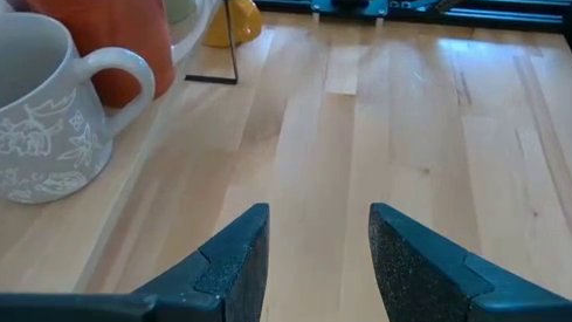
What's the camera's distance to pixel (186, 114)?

Pixel (186, 114) sits about 528 mm away.

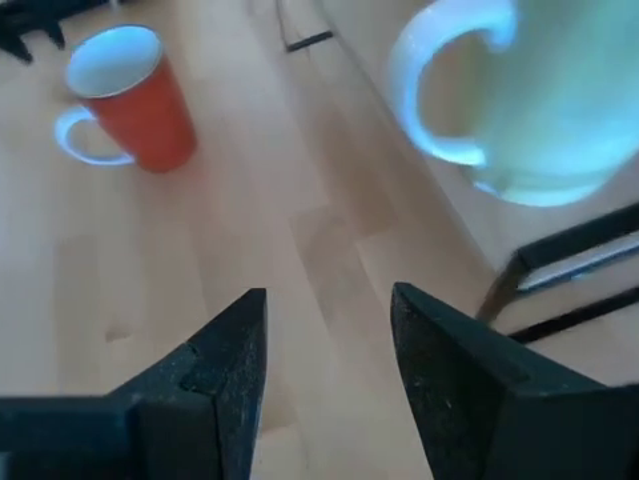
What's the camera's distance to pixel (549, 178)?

Pixel (549, 178) sits about 194 mm away.

